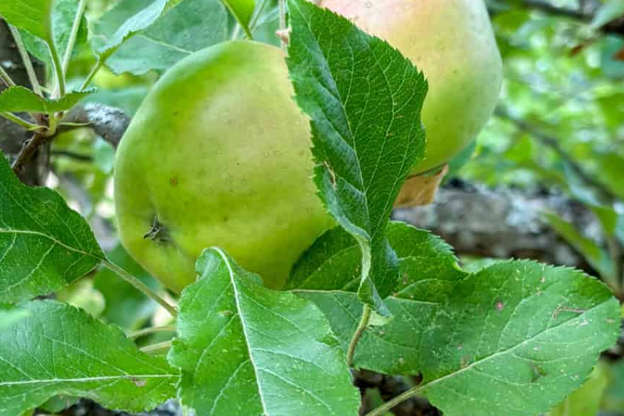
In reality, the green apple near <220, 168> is 6 centimeters wide.
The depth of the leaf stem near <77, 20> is 31 centimeters.
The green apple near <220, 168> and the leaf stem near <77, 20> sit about 5 centimeters from each other.
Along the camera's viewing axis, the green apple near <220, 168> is 30 centimeters out.
